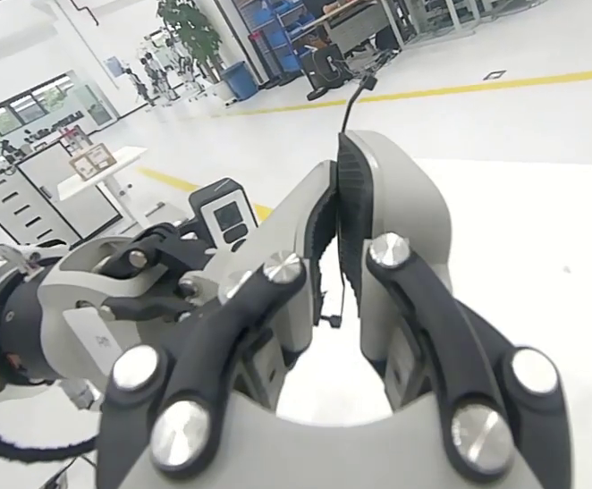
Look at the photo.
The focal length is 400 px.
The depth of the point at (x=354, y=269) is 108 millimetres.
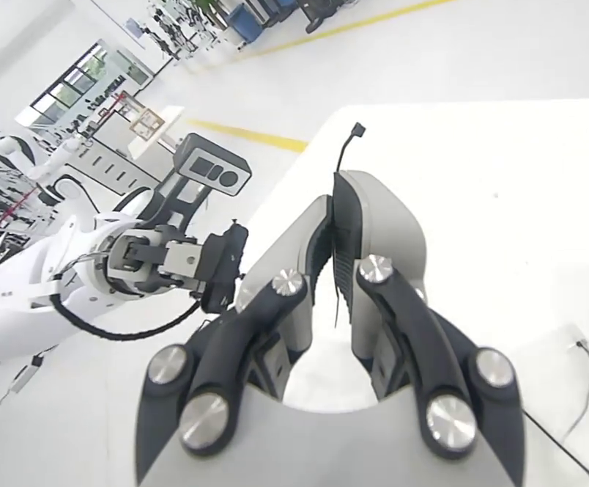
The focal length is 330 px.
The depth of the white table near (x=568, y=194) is 344 millimetres.
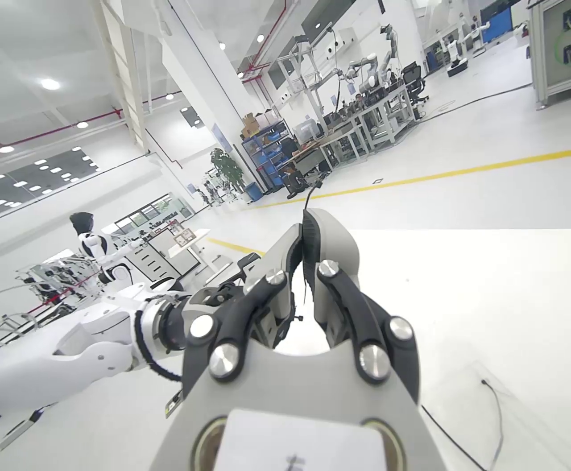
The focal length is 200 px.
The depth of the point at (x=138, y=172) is 6073 millimetres.
